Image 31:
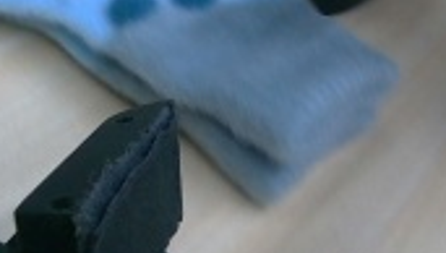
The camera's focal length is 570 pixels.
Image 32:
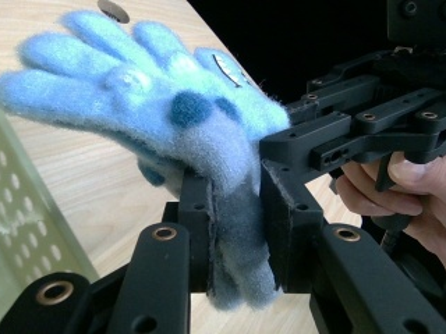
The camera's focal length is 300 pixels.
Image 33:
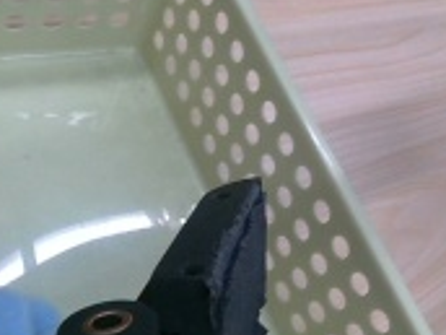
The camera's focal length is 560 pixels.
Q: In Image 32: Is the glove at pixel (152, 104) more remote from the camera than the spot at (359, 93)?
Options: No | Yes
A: No
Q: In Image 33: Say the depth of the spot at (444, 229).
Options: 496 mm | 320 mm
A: 320 mm
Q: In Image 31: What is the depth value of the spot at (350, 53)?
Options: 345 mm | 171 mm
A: 171 mm
